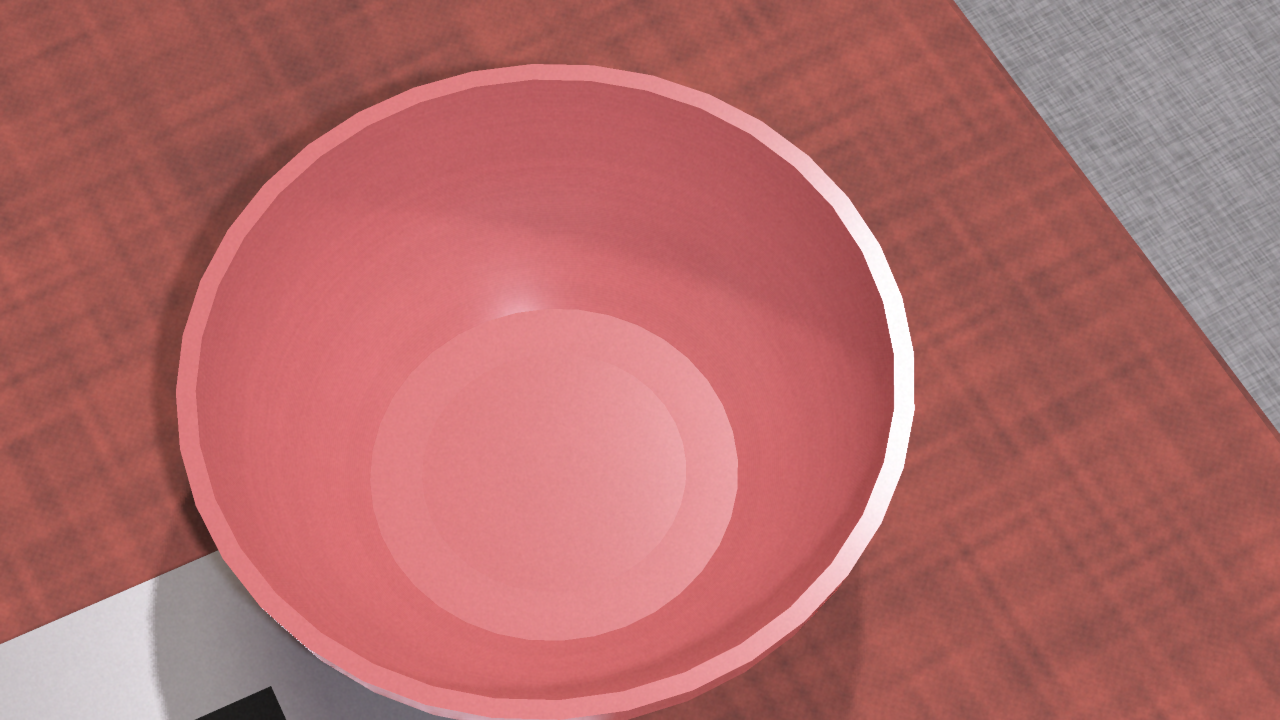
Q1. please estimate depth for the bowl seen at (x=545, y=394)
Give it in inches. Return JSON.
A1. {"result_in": 18.8}

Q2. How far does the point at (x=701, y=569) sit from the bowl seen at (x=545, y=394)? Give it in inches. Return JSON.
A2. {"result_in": 1.6}

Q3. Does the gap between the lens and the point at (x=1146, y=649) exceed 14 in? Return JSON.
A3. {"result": true}

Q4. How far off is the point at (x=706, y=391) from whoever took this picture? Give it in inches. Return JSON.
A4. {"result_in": 18.8}

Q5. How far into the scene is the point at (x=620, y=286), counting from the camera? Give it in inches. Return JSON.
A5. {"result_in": 19.1}

